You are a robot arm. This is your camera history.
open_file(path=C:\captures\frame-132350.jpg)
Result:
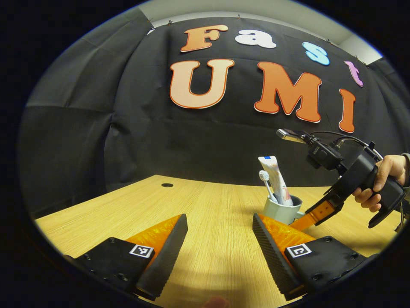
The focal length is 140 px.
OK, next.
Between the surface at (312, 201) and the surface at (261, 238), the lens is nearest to the surface at (261, 238).
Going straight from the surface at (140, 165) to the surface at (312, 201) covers 880 millimetres.
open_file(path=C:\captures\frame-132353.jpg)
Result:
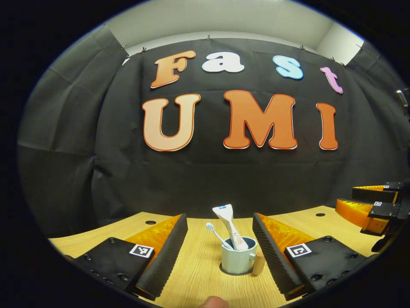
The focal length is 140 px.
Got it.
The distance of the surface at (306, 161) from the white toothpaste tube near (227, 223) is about 592 millimetres.
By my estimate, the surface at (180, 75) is 640 millimetres from the camera.
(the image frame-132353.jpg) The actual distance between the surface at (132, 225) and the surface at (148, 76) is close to 934 millimetres.
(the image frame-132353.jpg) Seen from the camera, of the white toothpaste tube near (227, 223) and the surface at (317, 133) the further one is the surface at (317, 133).
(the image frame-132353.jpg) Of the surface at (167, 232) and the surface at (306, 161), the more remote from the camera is the surface at (306, 161).
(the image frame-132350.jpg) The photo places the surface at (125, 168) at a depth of 621 millimetres.
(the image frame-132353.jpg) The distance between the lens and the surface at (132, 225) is 500 millimetres.
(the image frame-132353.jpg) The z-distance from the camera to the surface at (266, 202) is 609 millimetres.
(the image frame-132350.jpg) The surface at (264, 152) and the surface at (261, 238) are 577 millimetres apart.
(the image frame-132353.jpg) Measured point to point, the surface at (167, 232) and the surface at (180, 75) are 797 millimetres apart.
